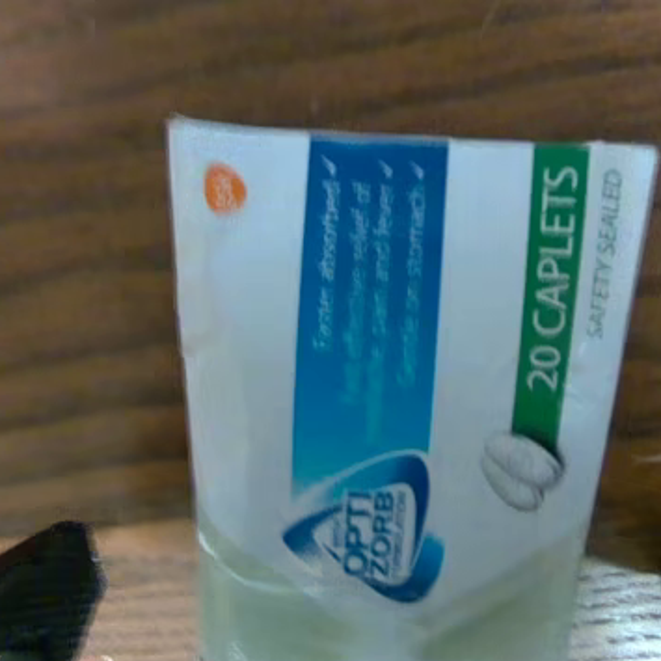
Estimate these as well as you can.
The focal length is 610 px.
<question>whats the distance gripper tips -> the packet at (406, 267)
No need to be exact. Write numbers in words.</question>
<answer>two inches</answer>
